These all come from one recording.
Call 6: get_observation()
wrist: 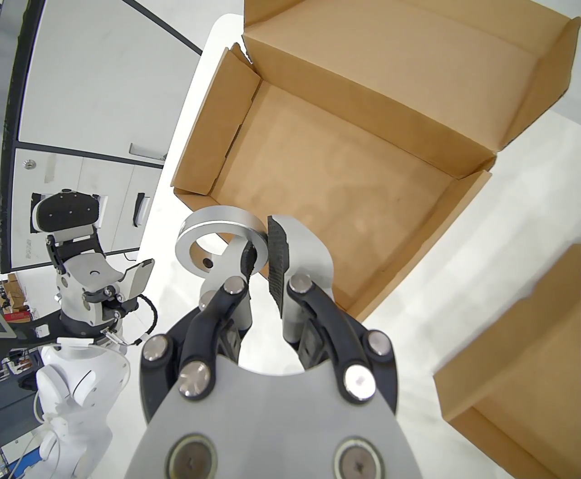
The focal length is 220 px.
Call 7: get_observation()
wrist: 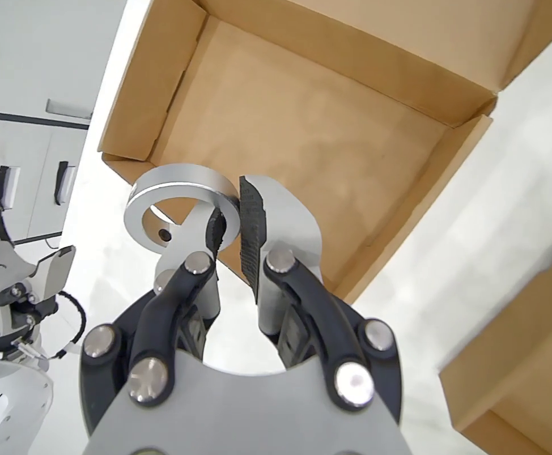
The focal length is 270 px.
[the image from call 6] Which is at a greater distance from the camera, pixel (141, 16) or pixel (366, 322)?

Pixel (141, 16)

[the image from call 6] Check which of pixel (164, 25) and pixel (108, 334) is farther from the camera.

Pixel (164, 25)

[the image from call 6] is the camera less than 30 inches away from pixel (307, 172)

Yes

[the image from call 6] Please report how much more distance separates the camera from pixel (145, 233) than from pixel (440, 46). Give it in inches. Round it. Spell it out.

Eleven inches

